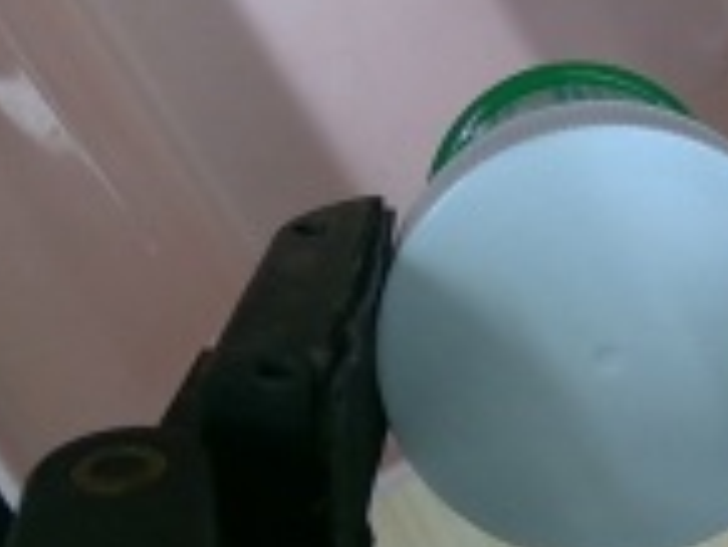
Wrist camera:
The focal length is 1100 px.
The camera is separated from the small bottle at (604, 368) by 0.090 m.
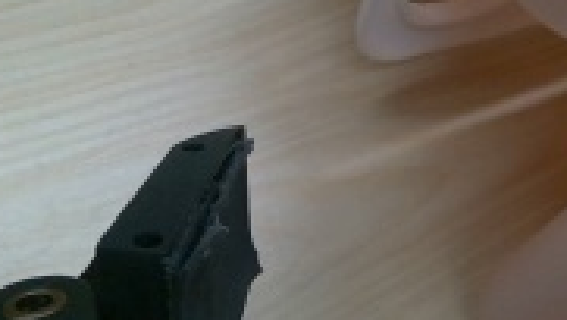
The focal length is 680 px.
The camera is separated from pixel (390, 139) by 0.245 m.
